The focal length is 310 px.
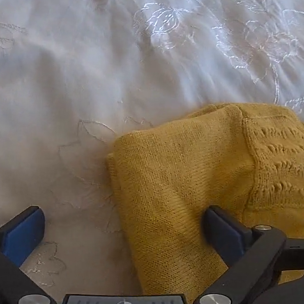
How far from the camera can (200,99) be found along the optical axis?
191mm

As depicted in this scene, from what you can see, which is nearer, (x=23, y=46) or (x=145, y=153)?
(x=145, y=153)

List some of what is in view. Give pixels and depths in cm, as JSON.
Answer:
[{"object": "white bedspread", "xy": [45, 31], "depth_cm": 18.6}, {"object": "small mustard-yellow knitted garment", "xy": [230, 179], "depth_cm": 15.4}]

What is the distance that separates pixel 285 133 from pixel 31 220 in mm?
151

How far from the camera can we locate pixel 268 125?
17.6 cm

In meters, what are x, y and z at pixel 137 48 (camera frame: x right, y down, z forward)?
(-0.009, -0.070, 0.200)

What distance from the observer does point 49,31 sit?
0.19 metres

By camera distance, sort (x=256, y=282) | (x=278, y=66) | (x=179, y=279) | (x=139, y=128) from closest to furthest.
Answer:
(x=256, y=282), (x=179, y=279), (x=139, y=128), (x=278, y=66)

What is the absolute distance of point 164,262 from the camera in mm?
126

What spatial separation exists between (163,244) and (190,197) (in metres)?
0.03

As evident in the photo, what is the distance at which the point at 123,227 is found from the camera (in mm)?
142

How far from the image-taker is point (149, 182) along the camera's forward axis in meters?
0.14

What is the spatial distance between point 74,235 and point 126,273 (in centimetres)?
3.0

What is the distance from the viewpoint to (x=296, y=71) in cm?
22.7

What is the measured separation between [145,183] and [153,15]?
14.3 centimetres

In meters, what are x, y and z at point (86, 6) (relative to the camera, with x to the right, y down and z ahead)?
(-0.047, -0.108, 0.206)

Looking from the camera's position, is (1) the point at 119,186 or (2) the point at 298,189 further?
(2) the point at 298,189

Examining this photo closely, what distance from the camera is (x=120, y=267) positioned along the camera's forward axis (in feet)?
0.44
